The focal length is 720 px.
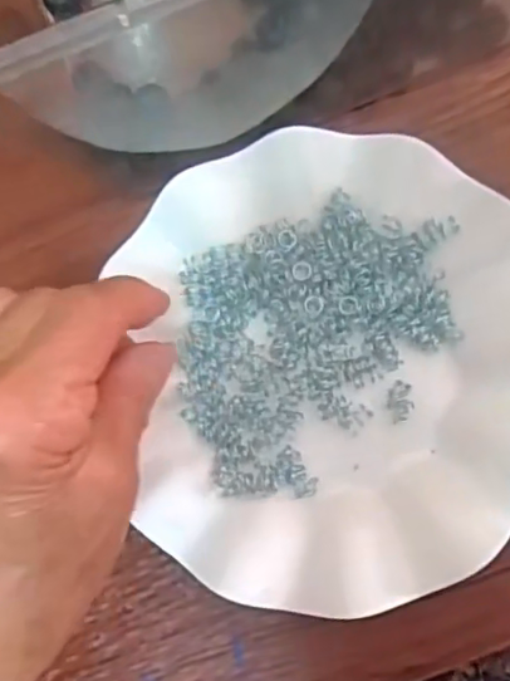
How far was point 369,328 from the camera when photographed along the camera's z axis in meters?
0.292

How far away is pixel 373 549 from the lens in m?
0.273

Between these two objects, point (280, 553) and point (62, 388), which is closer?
point (62, 388)

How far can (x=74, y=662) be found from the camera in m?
0.298

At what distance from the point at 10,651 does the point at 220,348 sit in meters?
0.145

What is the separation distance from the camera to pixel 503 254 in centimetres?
27.9

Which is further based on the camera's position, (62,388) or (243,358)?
(243,358)

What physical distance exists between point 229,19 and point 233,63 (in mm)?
23

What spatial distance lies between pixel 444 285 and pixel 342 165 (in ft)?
0.208

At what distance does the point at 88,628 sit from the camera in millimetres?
298

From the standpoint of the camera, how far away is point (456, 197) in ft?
0.931

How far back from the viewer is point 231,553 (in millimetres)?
276

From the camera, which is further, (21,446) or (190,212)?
(190,212)

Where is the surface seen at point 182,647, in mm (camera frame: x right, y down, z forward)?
(-29, 125, 291)

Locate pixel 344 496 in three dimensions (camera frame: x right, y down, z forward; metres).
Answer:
(0.036, 0.062, 0.284)

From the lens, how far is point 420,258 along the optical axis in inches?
11.41

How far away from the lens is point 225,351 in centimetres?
30.0

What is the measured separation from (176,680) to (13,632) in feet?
0.402

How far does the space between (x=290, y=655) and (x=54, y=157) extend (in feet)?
0.770

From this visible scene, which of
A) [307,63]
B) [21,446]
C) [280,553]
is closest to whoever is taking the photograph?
[21,446]

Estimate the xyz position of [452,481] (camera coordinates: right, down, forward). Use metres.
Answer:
(0.077, 0.055, 0.275)

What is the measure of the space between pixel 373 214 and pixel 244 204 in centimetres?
5.3

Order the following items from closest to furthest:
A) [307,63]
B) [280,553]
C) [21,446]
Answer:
1. [21,446]
2. [280,553]
3. [307,63]
